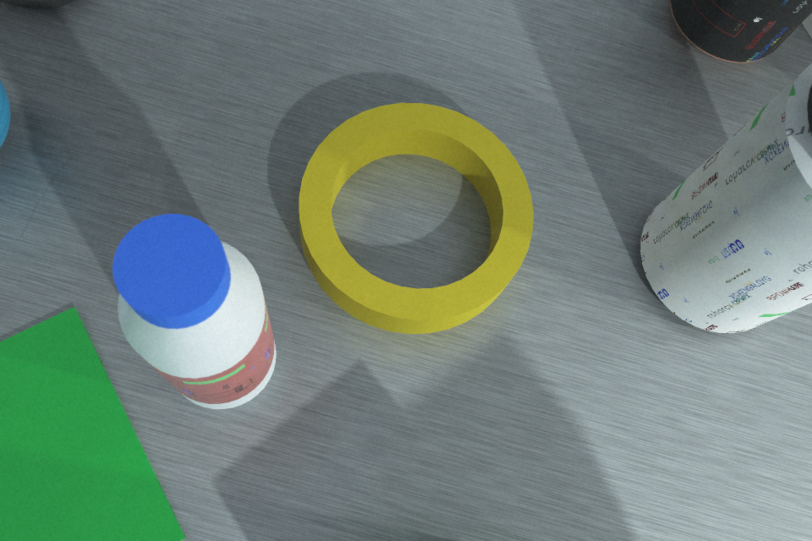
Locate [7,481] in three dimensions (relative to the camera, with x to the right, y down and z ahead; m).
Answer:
(-0.155, 0.082, 0.283)

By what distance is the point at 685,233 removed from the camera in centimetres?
30.1

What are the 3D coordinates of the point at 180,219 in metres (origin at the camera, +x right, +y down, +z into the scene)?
(-0.063, -0.014, 0.203)

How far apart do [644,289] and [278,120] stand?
192 millimetres

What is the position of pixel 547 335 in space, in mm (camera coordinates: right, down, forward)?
(64, 29, 330)

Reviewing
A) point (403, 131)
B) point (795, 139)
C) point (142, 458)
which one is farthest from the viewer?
point (403, 131)

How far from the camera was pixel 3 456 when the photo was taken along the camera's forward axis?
0.28m

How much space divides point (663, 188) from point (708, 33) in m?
0.09

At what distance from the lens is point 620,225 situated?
1.158ft

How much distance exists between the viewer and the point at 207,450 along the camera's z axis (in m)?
0.30

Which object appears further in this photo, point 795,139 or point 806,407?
point 806,407

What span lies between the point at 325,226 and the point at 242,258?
0.255 ft

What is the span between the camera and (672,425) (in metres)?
0.32

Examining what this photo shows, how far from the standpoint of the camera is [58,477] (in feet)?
0.94

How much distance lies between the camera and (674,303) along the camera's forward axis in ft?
1.08

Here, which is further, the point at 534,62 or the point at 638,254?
the point at 534,62

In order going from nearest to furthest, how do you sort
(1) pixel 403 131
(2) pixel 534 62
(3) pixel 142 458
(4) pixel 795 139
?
(4) pixel 795 139 → (3) pixel 142 458 → (1) pixel 403 131 → (2) pixel 534 62

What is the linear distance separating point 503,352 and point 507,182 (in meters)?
0.08

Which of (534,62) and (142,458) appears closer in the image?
(142,458)

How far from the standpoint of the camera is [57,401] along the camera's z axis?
0.29 m

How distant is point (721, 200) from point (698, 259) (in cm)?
3.2

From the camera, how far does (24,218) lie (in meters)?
0.32

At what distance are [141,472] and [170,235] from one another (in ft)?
0.43
